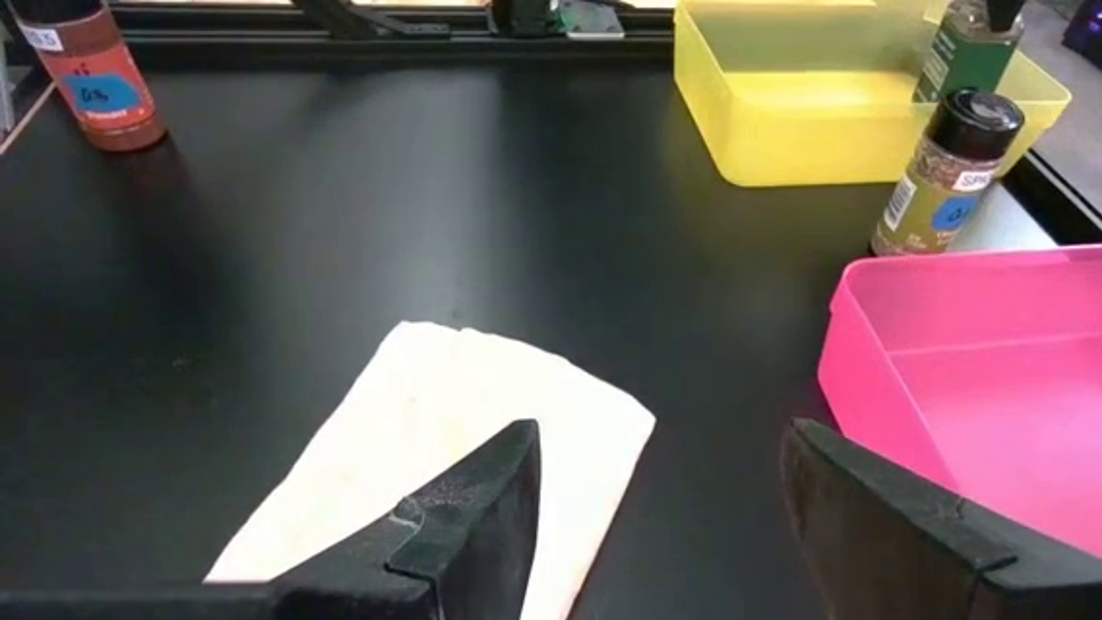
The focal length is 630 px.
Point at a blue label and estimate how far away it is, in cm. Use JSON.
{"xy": [105, 93], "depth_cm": 39.0}
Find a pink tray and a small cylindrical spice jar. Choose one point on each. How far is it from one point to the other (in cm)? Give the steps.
Pink tray: at (1031, 369), depth ≈ 35.7 cm
Small cylindrical spice jar: at (979, 117), depth ≈ 33.1 cm
Gap across the image ≈ 14.2 cm
Depth gap = 35.7 - 33.1 = 2.6 cm
Straight-line distance = sqrt(gap across the image^2 + depth gap^2) = sqrt(14.2^2 + 2.6^2) = 14.4 cm
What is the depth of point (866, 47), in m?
0.563
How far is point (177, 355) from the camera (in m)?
0.313
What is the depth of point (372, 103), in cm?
48.2
